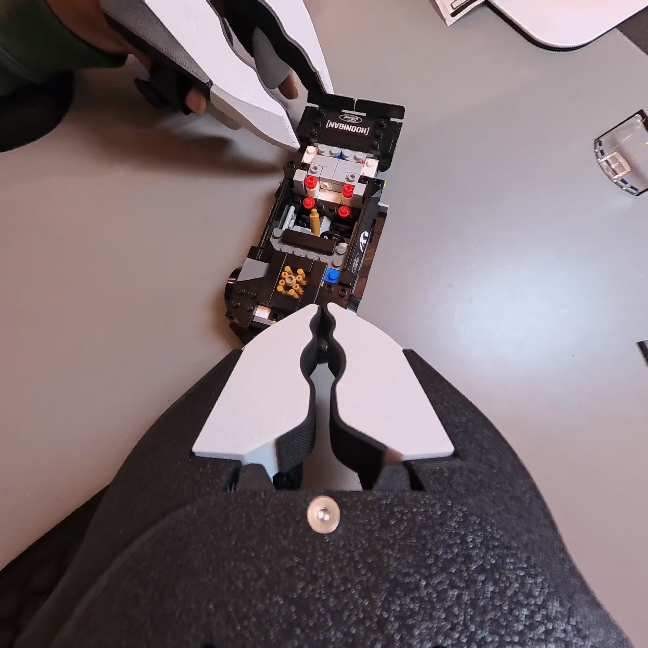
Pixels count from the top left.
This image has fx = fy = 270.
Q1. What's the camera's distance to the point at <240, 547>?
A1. 0.045 m

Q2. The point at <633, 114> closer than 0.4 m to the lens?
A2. yes

